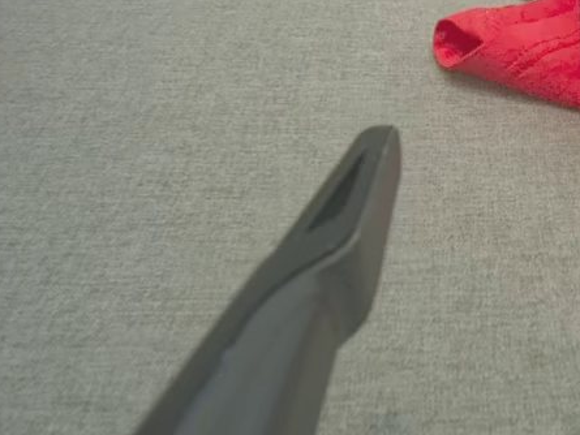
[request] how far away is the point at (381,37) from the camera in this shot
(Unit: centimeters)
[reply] 26.4 cm
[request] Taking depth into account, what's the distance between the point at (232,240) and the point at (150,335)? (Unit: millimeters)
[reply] 32 mm
